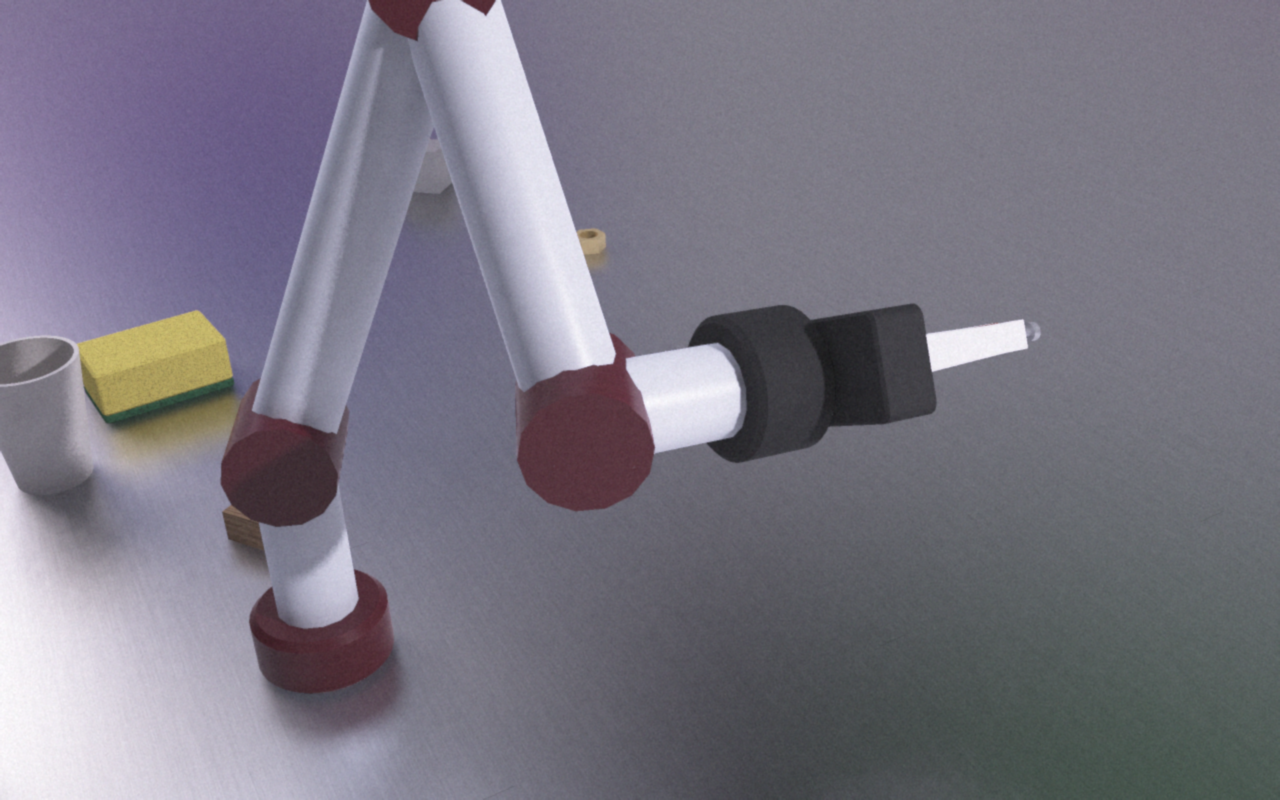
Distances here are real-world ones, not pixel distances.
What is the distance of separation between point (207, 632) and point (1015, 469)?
1.670 ft

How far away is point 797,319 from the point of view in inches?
24.61

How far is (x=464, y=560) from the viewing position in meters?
0.84

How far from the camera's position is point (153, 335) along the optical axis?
103.6cm

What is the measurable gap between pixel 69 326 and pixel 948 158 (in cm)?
84.0

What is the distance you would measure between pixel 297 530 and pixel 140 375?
359 millimetres

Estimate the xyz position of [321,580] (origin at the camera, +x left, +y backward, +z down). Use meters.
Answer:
(0.165, -0.724, 0.094)

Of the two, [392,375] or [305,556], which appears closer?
[305,556]

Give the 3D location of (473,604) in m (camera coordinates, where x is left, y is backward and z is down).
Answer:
(0.096, -0.805, 0.118)

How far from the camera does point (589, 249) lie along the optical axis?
4.035ft

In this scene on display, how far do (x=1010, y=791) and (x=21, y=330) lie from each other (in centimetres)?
87.0

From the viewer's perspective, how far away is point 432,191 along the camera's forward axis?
4.517 feet

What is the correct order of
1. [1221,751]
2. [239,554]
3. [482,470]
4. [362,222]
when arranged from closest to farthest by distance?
1. [362,222]
2. [1221,751]
3. [239,554]
4. [482,470]

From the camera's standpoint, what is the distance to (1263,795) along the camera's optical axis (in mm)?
655

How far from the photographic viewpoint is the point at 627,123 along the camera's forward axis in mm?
1539

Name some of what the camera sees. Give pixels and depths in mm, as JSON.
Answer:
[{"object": "cup", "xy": [43, 414], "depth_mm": 892}]

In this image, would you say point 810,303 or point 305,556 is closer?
point 305,556

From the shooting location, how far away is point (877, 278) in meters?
1.17
